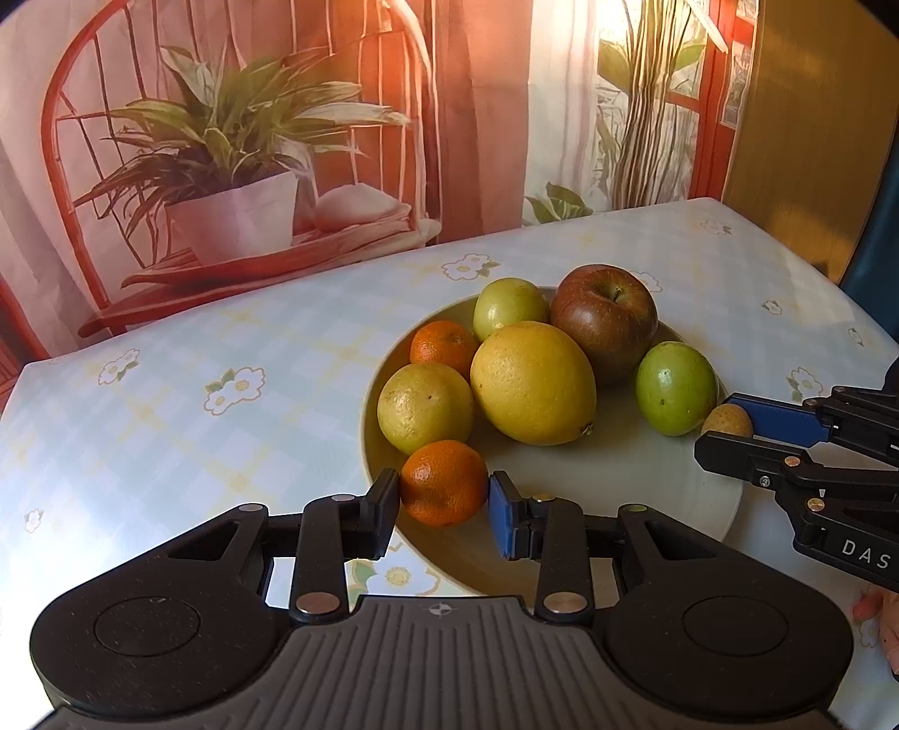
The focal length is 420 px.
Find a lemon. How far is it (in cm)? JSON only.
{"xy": [532, 376], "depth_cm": 17.6}
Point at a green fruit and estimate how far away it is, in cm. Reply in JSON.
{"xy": [507, 300], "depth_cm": 22.1}
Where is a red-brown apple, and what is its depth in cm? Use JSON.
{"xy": [604, 308], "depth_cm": 19.5}
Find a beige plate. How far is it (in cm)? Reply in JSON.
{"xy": [622, 465], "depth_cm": 19.7}
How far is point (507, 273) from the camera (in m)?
0.321
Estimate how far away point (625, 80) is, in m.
0.375
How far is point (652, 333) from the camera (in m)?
0.200
